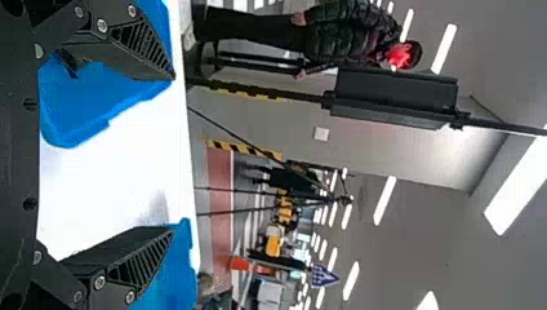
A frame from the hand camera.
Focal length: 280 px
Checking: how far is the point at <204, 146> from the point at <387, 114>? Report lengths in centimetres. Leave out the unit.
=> 189.0
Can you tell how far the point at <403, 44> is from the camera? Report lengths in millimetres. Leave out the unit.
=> 2133
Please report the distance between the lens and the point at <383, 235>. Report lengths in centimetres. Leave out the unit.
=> 481.0
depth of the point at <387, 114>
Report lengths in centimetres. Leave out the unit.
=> 173.1
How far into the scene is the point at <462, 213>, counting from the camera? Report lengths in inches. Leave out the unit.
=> 108.6
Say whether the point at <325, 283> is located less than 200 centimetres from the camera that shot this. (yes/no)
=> no
